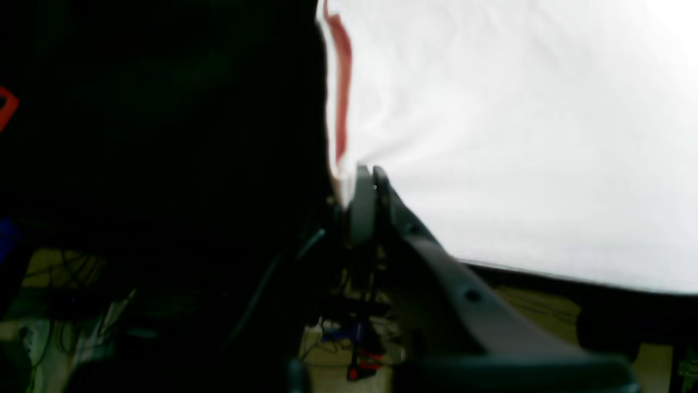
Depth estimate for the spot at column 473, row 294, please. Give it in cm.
6.3
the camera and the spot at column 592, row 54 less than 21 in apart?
yes
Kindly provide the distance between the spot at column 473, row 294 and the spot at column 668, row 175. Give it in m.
0.246
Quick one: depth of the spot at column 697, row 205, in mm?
198
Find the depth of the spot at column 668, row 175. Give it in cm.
20.6
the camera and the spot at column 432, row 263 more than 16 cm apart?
no
